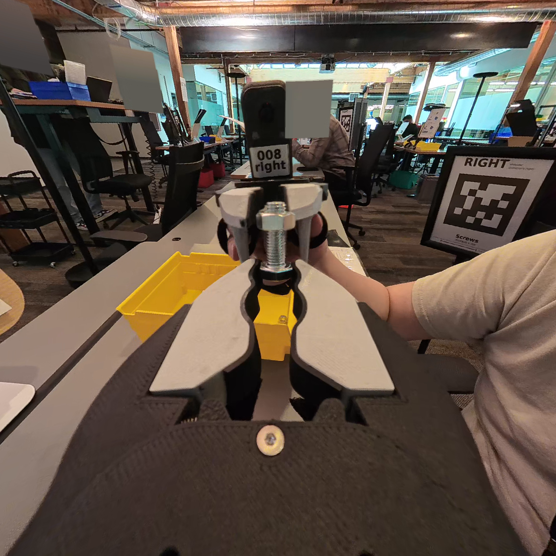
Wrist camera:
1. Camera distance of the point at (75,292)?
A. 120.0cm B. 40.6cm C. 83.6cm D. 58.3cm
D
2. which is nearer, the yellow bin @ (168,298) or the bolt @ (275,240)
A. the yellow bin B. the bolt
B
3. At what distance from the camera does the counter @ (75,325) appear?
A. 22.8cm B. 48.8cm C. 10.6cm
B
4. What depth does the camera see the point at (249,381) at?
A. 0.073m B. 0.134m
A
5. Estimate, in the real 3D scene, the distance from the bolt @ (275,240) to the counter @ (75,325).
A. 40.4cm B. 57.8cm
B
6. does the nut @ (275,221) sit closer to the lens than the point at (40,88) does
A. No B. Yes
B
